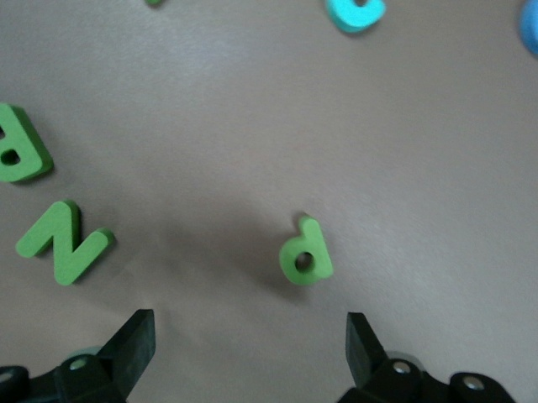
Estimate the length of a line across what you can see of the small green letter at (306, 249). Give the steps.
Actual span ~ 2.4 cm
Edges: (280, 258), (326, 244)
Span in pixels = sqrt((326 - 280)**2 + (258 - 244)**2) = 48 px
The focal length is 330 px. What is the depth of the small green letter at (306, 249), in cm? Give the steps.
Distance = focal length * actual span / span in pixels = 330 * 2.4 / 48 = 16.5 cm
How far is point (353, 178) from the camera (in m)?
0.167
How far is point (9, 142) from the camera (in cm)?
13.8
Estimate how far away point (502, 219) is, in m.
0.182
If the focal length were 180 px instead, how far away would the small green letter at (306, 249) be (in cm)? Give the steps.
Distance = focal length * actual span / span in pixels = 180 * 2.4 / 48 = 9.0 cm
